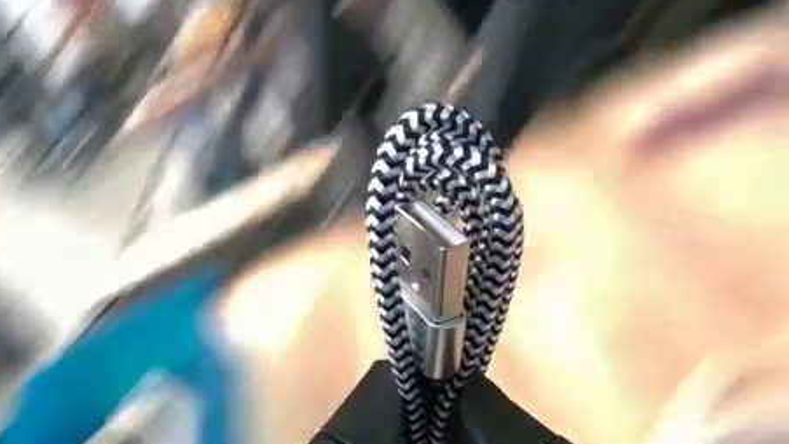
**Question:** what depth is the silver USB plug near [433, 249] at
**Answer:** About 0.08 m

